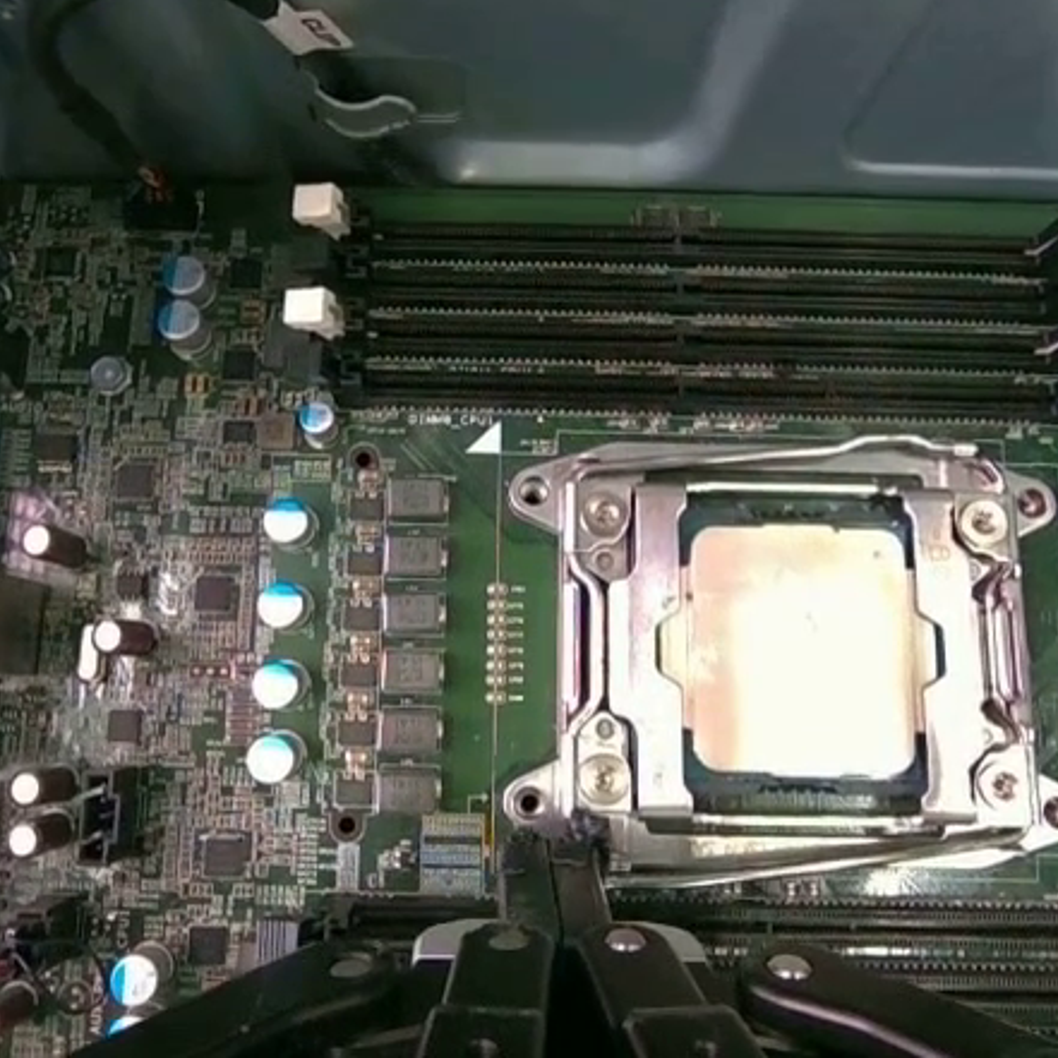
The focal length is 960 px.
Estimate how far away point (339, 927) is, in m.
0.162
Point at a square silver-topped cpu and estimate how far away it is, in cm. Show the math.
Pixel: (800, 658)
Endpoints: (658, 651), (920, 651)
Span in the image = 920 - 658 = 262 px
Real span ≈ 4.6 cm
Depth = focal length * real span / span in the image = 960 * 4.6 / 262 = 16.9 cm
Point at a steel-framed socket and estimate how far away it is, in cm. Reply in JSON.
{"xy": [596, 629], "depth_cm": 17.1}
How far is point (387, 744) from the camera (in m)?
0.167
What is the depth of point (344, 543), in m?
0.179
